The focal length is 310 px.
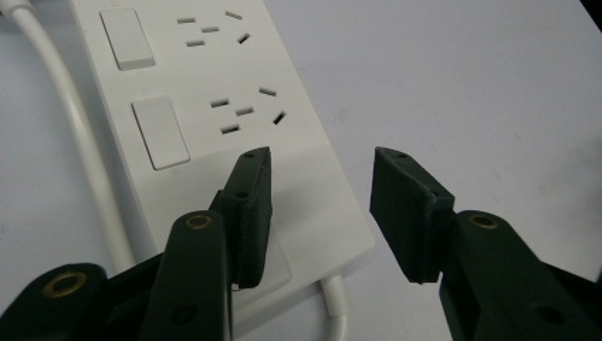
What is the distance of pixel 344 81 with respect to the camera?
190 millimetres

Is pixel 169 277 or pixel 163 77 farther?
pixel 163 77

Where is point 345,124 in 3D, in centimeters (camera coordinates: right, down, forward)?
(2.6, -2.7, 18.0)

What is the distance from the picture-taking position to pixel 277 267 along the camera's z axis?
0.116 m

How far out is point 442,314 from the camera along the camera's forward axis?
0.533ft

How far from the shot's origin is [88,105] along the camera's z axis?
13.6 centimetres

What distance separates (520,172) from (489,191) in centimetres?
4.1

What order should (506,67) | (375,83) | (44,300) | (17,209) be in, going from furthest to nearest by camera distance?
(506,67), (375,83), (17,209), (44,300)

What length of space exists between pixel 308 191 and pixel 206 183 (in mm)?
42

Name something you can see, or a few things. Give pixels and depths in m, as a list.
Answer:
- power strip [213, 107]: 0.130 m

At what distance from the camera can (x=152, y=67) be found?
0.127 metres

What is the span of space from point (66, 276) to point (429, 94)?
218mm

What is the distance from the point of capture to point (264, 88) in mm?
141

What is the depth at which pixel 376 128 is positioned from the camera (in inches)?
7.38

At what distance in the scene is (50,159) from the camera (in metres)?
0.125

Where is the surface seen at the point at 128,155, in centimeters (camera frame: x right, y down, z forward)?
(-6.4, -0.6, 11.3)

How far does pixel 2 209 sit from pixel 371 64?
0.656ft

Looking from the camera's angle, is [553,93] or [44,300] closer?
[44,300]
